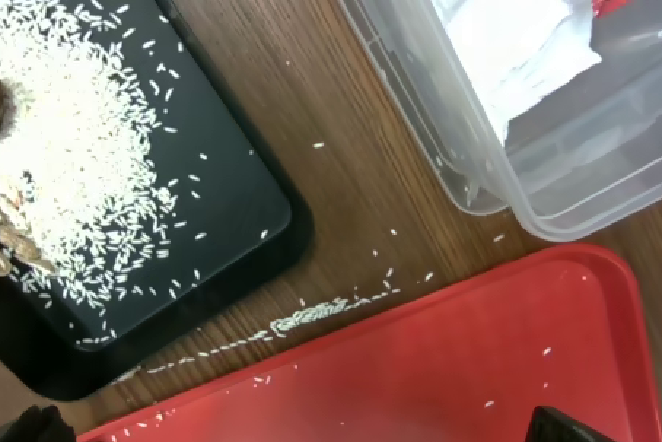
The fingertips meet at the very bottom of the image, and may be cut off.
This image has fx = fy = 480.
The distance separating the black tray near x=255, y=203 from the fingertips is 19 cm.
